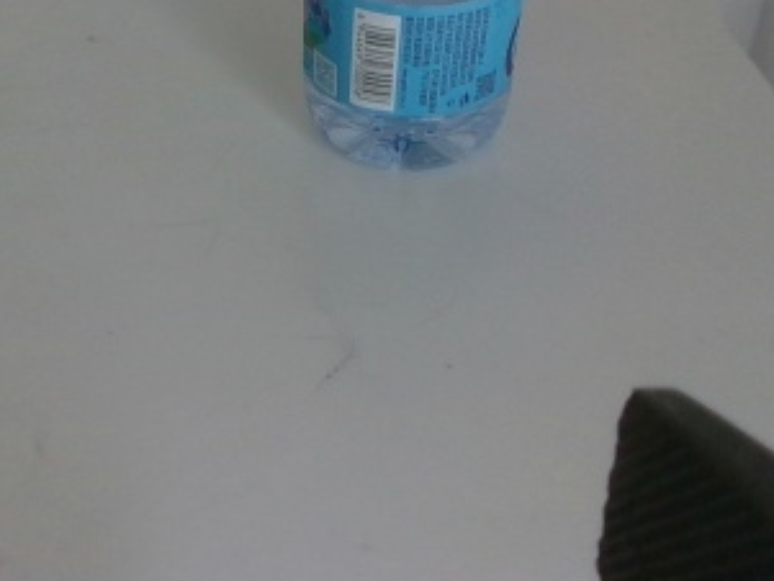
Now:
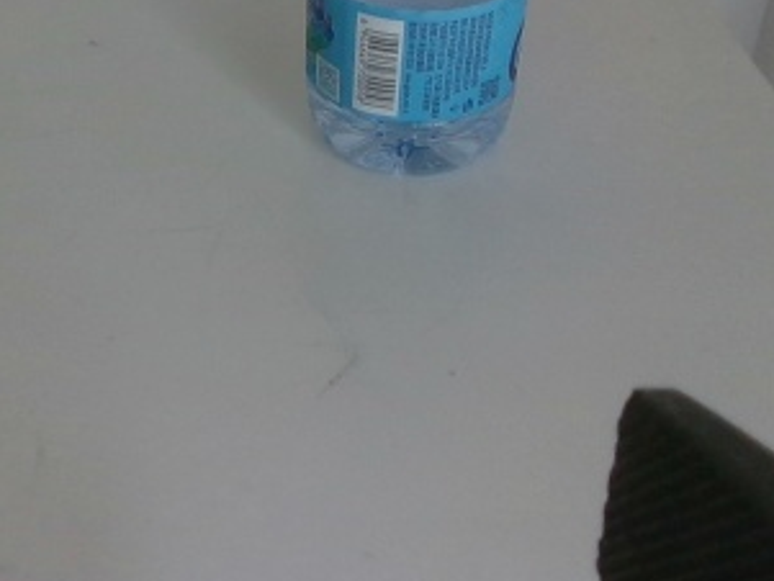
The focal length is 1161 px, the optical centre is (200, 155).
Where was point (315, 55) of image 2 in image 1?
[312, 50]
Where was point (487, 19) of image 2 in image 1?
[483, 14]
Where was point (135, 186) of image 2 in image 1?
[132, 181]
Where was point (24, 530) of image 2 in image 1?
[22, 523]
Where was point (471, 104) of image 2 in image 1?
[468, 98]
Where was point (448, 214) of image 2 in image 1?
[445, 209]
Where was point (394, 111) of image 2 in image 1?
[391, 106]
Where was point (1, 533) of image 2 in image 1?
out of view
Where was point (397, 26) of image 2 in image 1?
[394, 21]
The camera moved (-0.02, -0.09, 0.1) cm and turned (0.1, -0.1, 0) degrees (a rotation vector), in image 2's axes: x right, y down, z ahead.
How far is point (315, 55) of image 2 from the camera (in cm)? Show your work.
Same point in image 1: (312, 50)
Lens distortion: small
Corrected for the turn = (312, 50) rotated by (-0.1, 0.1, 0) degrees = (314, 52)
Shift in y = 52 − 55 = -3 px, too small to triangulate
Estimated depth ≈ 35.3 cm
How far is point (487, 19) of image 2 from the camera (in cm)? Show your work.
Same point in image 1: (483, 14)
Lens distortion: small
Corrected for the turn = (483, 14) rotated by (-0.1, 0.1, 0) degrees = (485, 16)
Shift in y = 16 − 19 = -3 px, too small to triangulate
Estimated depth ≈ 32.6 cm
